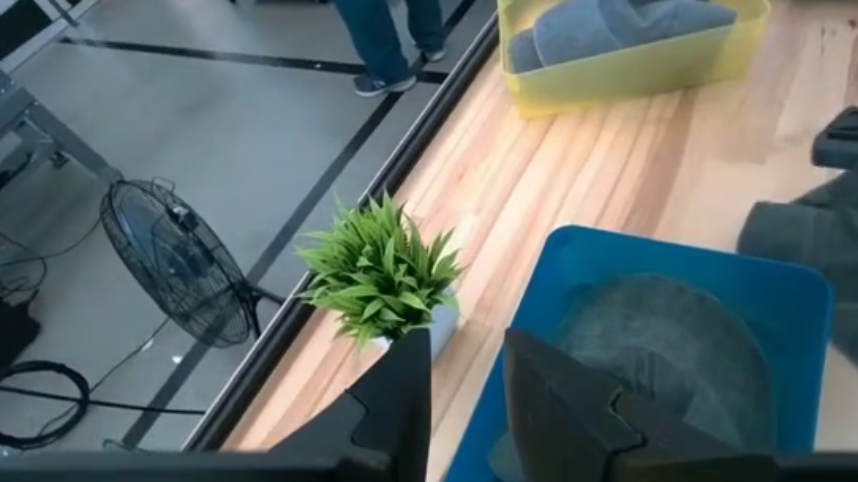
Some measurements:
- What's the distance to the blue tray at (778,294) from the camera position, in centimetres? No need to be exact. Say it as you would aloud.
- Thirty-four centimetres.
- Would a move to the left bring the gripper in line with the blue tray at (778,294)? Write 1 for yes and 0 for no.
- 0
